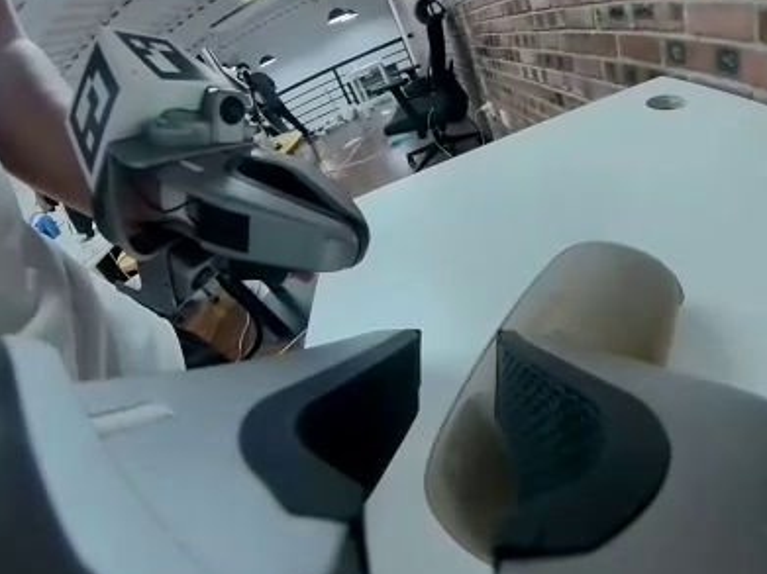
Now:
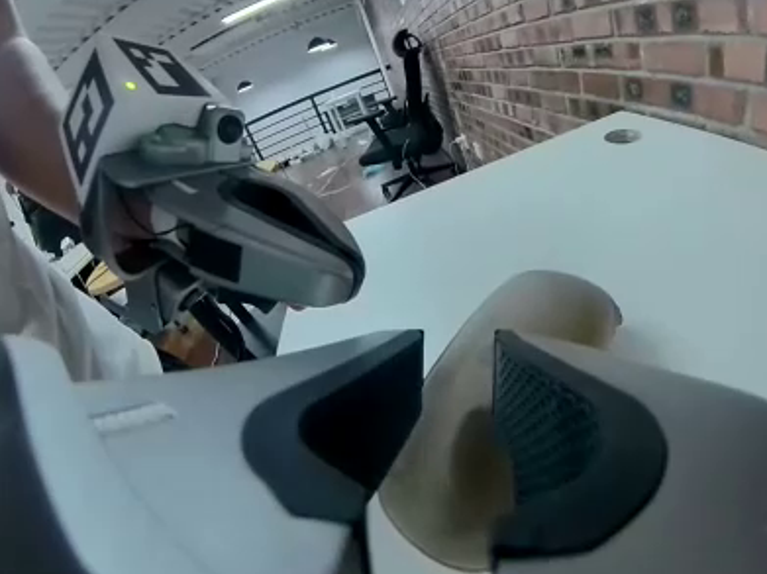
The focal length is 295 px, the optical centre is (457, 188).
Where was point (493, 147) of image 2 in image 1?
[521, 115]
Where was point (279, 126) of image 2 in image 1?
[303, 98]
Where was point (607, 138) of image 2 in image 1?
[648, 103]
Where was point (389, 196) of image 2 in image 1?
[414, 166]
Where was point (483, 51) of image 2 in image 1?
[511, 14]
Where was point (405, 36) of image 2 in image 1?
[427, 2]
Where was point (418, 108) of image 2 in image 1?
[443, 76]
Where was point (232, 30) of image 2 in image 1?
[251, 5]
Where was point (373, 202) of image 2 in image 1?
[398, 172]
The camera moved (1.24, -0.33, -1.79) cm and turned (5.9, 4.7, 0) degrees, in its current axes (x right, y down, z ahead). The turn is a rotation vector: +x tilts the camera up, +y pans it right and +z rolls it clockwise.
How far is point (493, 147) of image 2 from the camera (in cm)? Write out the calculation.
In image 1: (521, 115)
Lens distortion: small
Corrected for the turn = (521, 115) rotated by (-5.9, -4.7, 0) degrees = (495, 147)
Shift in x = 495 - 493 = 2 px, too small to triangulate
Depth by eye ≈ 141.5 cm
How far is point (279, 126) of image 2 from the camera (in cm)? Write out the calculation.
In image 1: (303, 98)
Lens distortion: too large to triangulate
Depth by eye ≈ 393.2 cm
